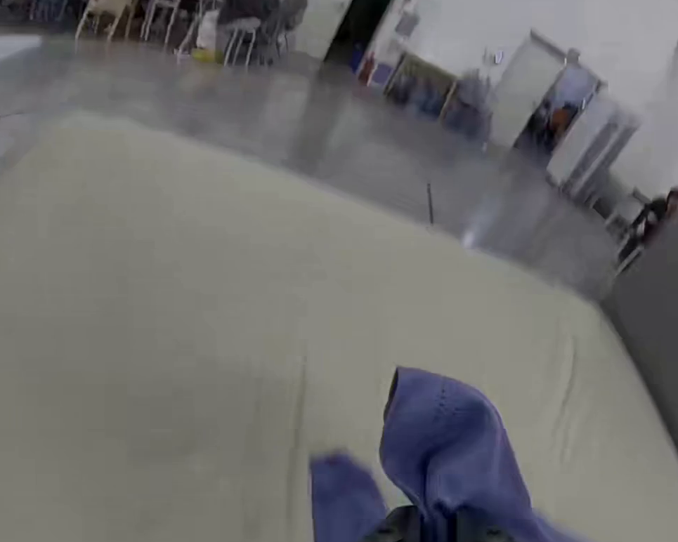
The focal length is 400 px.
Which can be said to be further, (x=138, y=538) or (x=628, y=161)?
(x=628, y=161)

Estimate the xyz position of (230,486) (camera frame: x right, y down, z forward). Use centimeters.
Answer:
(-14.9, 25.7, 44.2)

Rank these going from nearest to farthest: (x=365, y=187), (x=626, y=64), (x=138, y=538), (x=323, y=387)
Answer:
(x=138, y=538) → (x=323, y=387) → (x=365, y=187) → (x=626, y=64)

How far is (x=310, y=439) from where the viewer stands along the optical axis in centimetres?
53.3

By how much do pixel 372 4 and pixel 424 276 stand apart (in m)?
6.789

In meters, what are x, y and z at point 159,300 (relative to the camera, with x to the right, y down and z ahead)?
(-0.305, 0.039, 0.645)

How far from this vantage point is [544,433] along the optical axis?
677 millimetres

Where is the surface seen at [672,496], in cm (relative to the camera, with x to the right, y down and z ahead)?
(79.6, 53.7, 61.7)

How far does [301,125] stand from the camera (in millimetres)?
3261

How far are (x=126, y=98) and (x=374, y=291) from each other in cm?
275.8

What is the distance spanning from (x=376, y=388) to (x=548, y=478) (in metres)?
0.366

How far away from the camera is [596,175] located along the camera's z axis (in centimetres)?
570.5

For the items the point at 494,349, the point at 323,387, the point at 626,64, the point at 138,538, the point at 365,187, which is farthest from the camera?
the point at 626,64

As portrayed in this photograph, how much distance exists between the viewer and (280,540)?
1.329 feet

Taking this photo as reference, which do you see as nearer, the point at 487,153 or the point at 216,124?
the point at 216,124

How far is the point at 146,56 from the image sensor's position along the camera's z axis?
366.5 cm

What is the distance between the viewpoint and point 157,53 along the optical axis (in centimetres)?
386.5

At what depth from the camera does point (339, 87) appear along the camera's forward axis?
5176mm

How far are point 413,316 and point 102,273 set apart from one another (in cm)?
62.1

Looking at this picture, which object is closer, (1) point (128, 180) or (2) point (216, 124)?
(1) point (128, 180)

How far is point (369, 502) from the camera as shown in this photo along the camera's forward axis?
0.471m

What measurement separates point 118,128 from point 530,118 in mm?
7321

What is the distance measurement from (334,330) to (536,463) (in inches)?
17.93
